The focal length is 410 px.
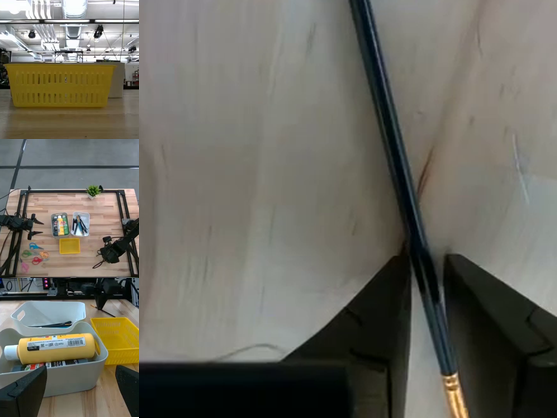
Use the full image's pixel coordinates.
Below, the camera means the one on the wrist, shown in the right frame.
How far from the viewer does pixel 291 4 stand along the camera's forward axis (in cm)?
9.7

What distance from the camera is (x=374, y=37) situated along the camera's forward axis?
0.301ft

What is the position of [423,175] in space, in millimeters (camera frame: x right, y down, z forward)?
(19, -8, 102)

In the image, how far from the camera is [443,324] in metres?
0.115

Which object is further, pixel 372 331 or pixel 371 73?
pixel 371 73

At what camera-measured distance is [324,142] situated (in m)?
0.106

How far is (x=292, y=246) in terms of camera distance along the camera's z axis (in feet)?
0.377

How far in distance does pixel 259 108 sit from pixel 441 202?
0.051m

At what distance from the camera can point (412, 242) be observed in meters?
0.106

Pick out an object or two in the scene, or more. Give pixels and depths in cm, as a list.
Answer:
- wood tabletop (182,172): 11.1 cm

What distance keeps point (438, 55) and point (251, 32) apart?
0.044 meters

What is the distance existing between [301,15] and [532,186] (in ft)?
0.230

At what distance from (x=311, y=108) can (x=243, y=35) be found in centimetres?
2.2

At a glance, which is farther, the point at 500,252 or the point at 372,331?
the point at 500,252

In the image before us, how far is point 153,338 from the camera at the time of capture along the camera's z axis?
12.7 cm

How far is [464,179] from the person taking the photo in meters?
0.102

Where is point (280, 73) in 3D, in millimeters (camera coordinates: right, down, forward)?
(-16, -33, 101)
